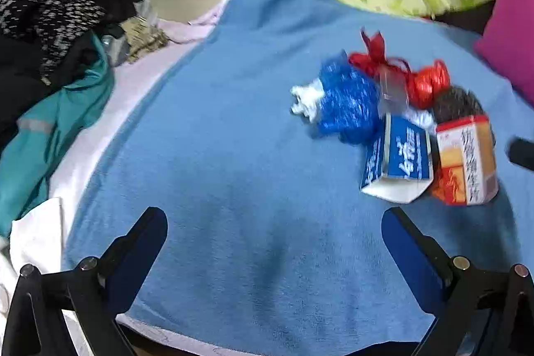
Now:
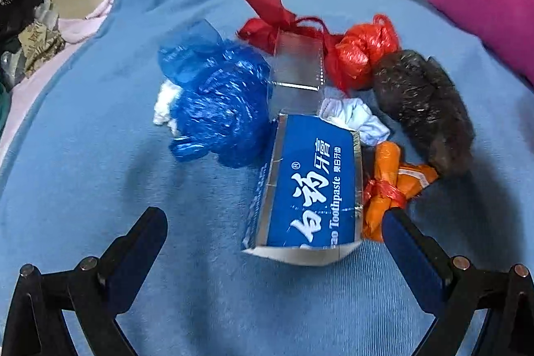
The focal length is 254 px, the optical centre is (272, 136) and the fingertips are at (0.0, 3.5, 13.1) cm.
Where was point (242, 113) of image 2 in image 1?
[369, 108]
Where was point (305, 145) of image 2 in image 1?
[401, 130]
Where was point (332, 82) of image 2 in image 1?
[410, 102]
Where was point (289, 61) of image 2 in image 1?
[383, 85]
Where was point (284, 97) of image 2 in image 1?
[385, 105]
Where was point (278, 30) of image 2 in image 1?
[378, 64]
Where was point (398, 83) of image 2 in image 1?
[449, 107]
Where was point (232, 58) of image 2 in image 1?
[356, 76]
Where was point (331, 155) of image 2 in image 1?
[415, 137]
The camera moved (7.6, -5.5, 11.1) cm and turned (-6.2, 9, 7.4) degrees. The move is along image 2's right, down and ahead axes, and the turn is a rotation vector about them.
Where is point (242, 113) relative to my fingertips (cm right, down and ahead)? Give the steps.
Match in image 1: (369, 108)
Lens distortion: too large to triangulate
Estimated depth ≈ 16.2 cm
Right of the camera = (x - centre x) × depth / focal length = (242 - 272) × 16.2 / 254 = -1.9 cm
Down from the camera = (y - centre y) × depth / focal length = (113 - 136) × 16.2 / 254 = -1.5 cm
From the fingertips = (right, down, depth) - fingertips = (-1.9, -1.5, 16.2) - (0.0, 3.5, 13.1) = (-1.9, -5.0, 3.1) cm
Would the fingertips close on that exact spot? no
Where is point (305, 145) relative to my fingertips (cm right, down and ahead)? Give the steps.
Match in image 1: (401, 130)
Lens distortion: large, but it mostly cancels out here
With the camera's turn undone = (401, 130) rotated by (6.2, -9, -7.4) degrees = (352, 90)
Shift in y = 90 - 145 = -55 px
Pixels from centre = 90 - 136 = -46 px
Depth = (focal length × move down - pixels from centre × move ahead) / shift = (254 × (-5.5) - (-46) × 11.1) / (-55) = (-1397 - (-510.6)) / (-55) = -886.4 / (-55) = 16.1 cm
Right of the camera = (x - centre x) × depth / focal length = (305 - 272) × 16.1 / 254 = 2.1 cm
Down from the camera = (y - centre y) × depth / focal length = (145 - 136) × 16.1 / 254 = 0.6 cm
From the fingertips = (right, down, depth) - fingertips = (2.1, 0.6, 16.1) - (0.0, 3.5, 13.1) = (2.1, -2.9, 3.0) cm
Would the fingertips close on that exact spot? no
